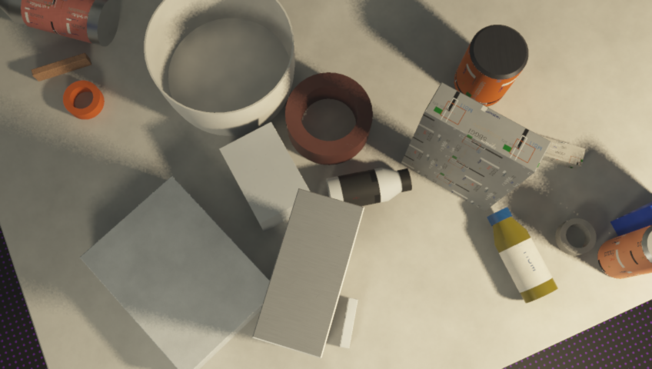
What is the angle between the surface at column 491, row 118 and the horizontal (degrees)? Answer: 0 deg
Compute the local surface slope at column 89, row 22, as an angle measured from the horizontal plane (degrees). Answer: 32 deg
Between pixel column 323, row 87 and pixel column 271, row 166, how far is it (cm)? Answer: 13.3 centimetres
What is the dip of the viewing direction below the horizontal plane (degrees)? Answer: 77 deg
